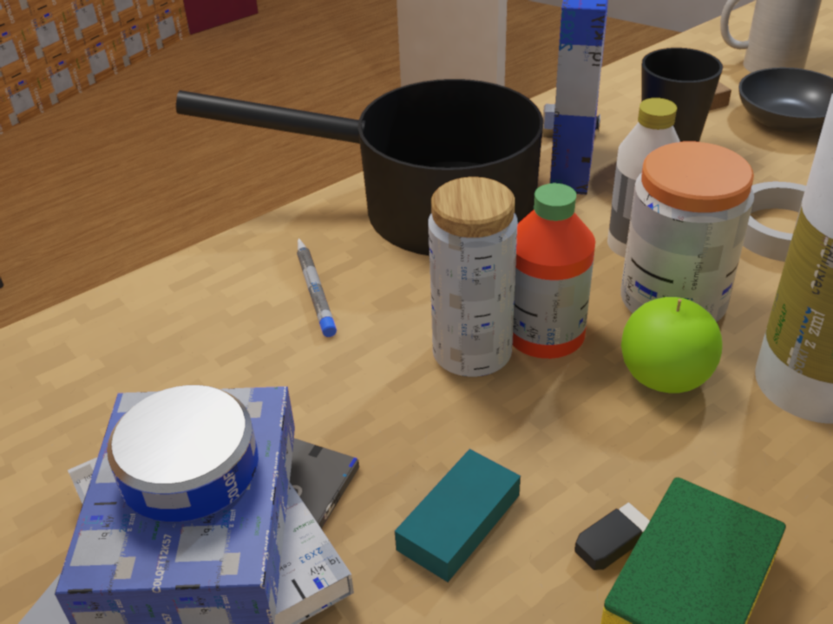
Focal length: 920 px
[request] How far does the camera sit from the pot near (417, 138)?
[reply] 94.1 cm
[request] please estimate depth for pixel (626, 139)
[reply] 78.5 cm
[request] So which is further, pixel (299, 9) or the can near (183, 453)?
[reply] pixel (299, 9)
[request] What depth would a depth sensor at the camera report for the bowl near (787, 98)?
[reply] 103.8 cm
